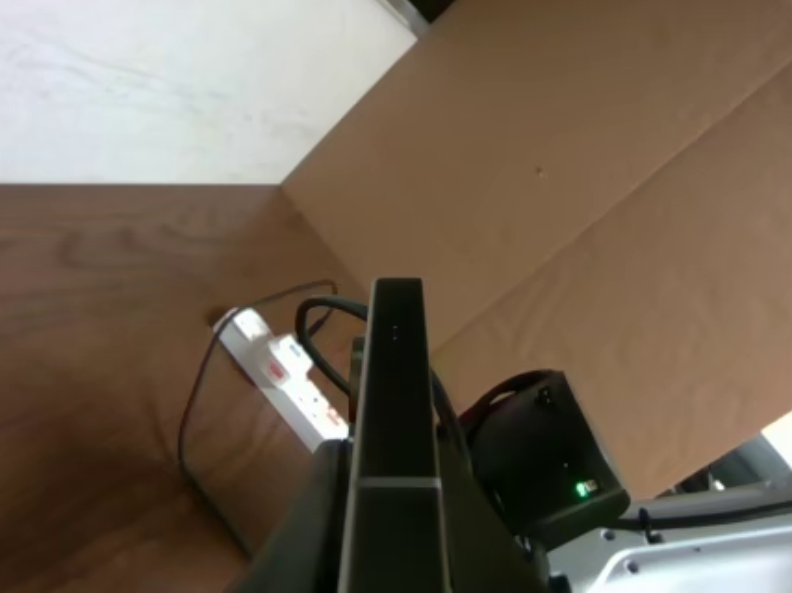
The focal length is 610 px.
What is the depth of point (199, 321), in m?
0.66
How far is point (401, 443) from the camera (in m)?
0.08
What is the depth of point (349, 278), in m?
1.06
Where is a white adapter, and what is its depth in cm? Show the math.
Pixel: (271, 354)
Edges: (263, 394), (308, 356)
Apparent size = sqrt((308 - 263)^2 + (394 - 356)^2) = 59 px
Real size: about 6.3 cm
Depth = focal length * real size / apparent size = 610 * 6.3 / 59 = 65.1 cm
